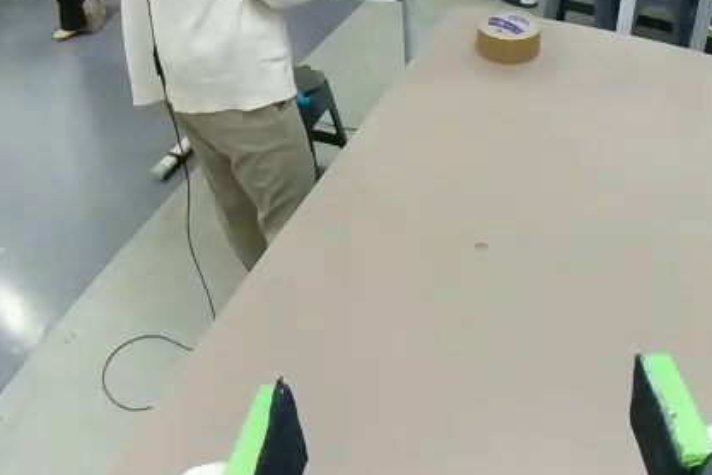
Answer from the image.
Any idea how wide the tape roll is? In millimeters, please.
It's about 107 mm across.
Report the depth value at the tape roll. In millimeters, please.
Roughly 987 mm from the viewpoint.
